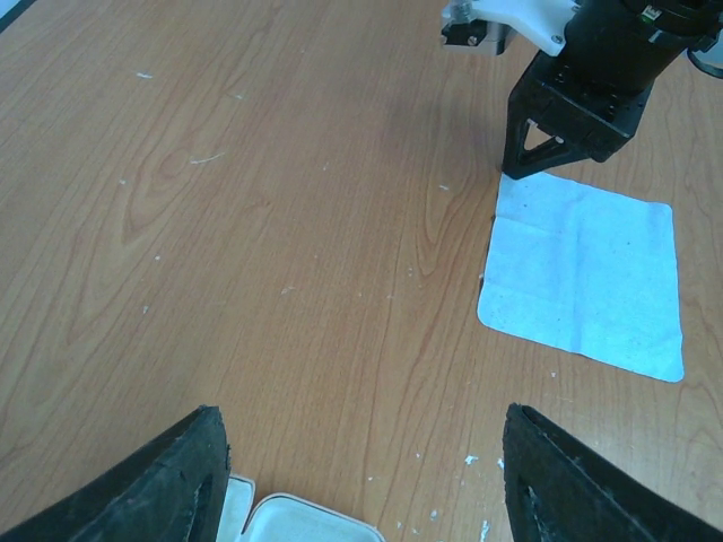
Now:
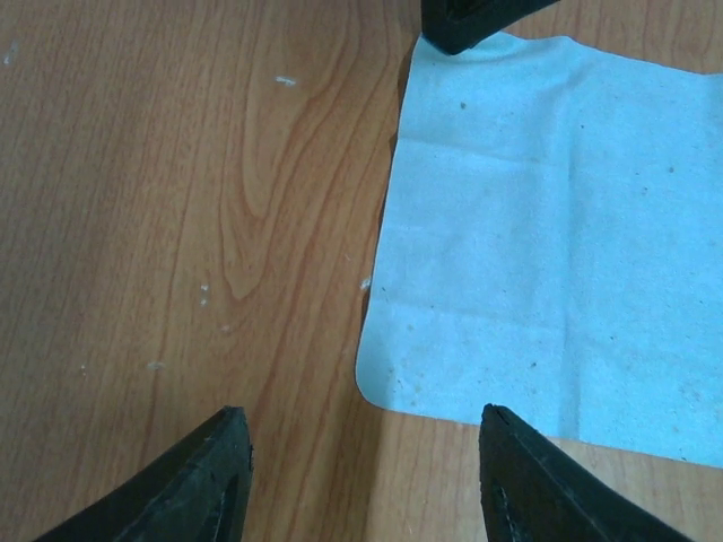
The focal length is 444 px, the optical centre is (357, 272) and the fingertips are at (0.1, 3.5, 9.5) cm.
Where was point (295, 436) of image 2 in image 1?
[450, 334]
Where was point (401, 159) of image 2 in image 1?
[497, 225]
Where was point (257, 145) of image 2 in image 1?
[431, 213]
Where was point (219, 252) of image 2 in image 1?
[416, 255]
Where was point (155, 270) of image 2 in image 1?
[389, 259]
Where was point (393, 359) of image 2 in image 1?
[493, 308]
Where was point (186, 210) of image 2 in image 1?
[402, 237]
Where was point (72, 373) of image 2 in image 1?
[356, 296]
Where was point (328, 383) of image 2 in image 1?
[464, 314]
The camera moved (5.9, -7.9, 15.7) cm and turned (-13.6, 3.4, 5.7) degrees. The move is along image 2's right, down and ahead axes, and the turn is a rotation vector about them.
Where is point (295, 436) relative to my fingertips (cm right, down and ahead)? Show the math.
In image 1: (450, 334)
Lens distortion: small
Corrected for the turn = (450, 334) rotated by (13.6, -3.4, -5.7) degrees = (423, 220)
Disparity in y = 220 - 436 = -216 px
Pixels from centre = 220 - 272 = -52 px
Depth = (focal length * move down - pixels from centre * move ahead) / disparity = (444 * (-7.9) - (-52) * 15.7) / (-216) = (-3507.6 - (-816.4)) / (-216) = -2691.2 / (-216) = 12.5 cm
Right of the camera = (x - centre x) * depth / focal length = (295 - 357) * 12.5 / 444 = -1.7 cm
Down from the camera = (y - centre y) * depth / focal length = (436 - 272) * 12.5 / 444 = 4.6 cm
From the fingertips = (right, down, depth) - fingertips = (-1.7, 4.6, 12.5) - (0.1, 3.5, 9.5) = (-1.8, 1.1, 3.0) cm
Between the fingers? no
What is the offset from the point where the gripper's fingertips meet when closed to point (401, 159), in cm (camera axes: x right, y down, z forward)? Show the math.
In image 1: (497, 225)
Lens distortion: small
Corrected for the turn = (497, 225) rotated by (13.6, -3.4, -5.7) degrees = (465, 102)
Disparity in x = 465 - 401 = 64 px
Pixels from centre = 465 - 357 = 108 px
Depth = (focal length * move right - pixels from centre * move ahead) / disparity = (444 * 5.9 - 108 * 15.7) / 64 = (2619.6 - 1695.6) / 64 = 924 / 64 = 14.4 cm
Right of the camera = (x - centre x) * depth / focal length = (401 - 357) * 14.4 / 444 = 1.4 cm
Down from the camera = (y - centre y) * depth / focal length = (159 - 272) * 14.4 / 444 = -3.7 cm
From the fingertips = (right, down, depth) - fingertips = (1.4, -3.7, 14.4) - (0.1, 3.5, 9.5) = (1.3, -7.2, 4.9) cm
Between the fingers? no
